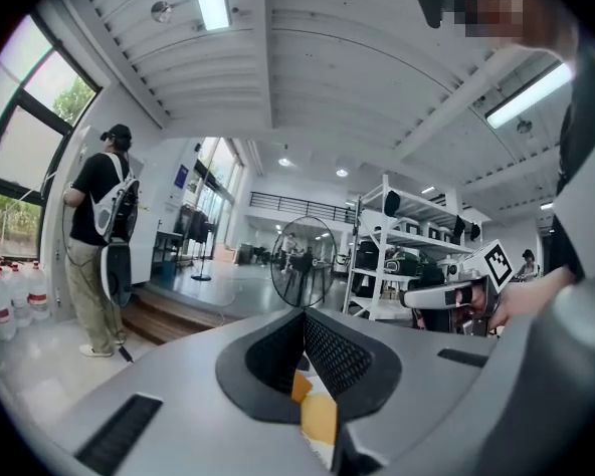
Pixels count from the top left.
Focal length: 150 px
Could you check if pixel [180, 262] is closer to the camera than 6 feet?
no
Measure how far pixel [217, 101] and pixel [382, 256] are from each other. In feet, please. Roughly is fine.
9
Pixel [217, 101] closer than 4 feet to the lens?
no
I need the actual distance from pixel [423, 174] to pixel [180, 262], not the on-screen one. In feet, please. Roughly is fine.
17
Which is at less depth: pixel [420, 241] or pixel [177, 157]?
pixel [420, 241]
